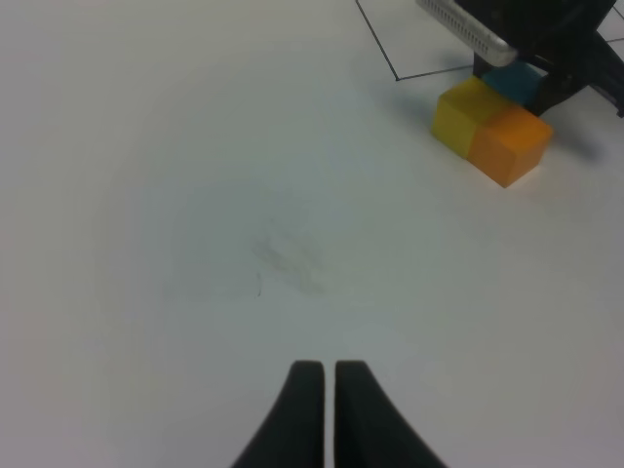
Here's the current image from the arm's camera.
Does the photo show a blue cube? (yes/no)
yes
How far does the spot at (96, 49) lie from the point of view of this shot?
about 20.2 inches
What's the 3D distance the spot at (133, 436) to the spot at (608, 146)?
about 14.8 inches
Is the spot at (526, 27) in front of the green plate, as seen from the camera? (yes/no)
There isn't a green plate in this view.
